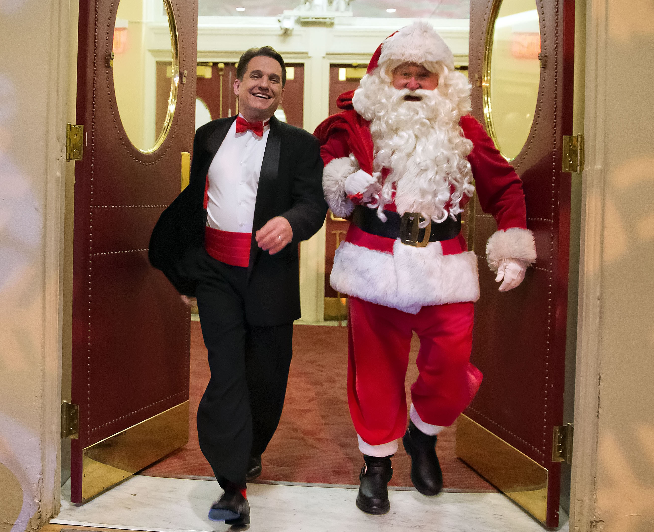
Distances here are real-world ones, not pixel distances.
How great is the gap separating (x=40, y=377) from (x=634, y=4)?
2343 millimetres

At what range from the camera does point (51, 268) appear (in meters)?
2.13

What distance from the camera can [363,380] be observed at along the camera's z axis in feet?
7.40

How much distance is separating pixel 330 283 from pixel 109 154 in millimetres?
947

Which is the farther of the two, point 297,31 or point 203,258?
point 297,31

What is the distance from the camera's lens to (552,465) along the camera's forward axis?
216 centimetres

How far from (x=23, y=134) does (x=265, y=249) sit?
0.92 m

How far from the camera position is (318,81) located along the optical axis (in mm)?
5918

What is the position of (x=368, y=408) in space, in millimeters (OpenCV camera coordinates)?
(151, 517, 2254)

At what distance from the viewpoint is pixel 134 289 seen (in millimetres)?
2475

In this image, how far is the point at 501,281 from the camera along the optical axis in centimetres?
253

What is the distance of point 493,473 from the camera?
251cm

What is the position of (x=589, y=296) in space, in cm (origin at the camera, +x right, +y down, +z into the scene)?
(87, 10, 206)

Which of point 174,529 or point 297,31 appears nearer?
point 174,529

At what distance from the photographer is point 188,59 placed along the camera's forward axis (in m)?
2.84

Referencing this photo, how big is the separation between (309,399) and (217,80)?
365 centimetres

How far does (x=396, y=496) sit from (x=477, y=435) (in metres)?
0.49

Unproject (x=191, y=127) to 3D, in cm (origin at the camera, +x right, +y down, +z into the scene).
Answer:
(-63, -65, 290)

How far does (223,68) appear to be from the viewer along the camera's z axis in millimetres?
6008

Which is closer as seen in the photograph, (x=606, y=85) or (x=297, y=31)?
(x=606, y=85)

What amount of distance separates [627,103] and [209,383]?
166 cm
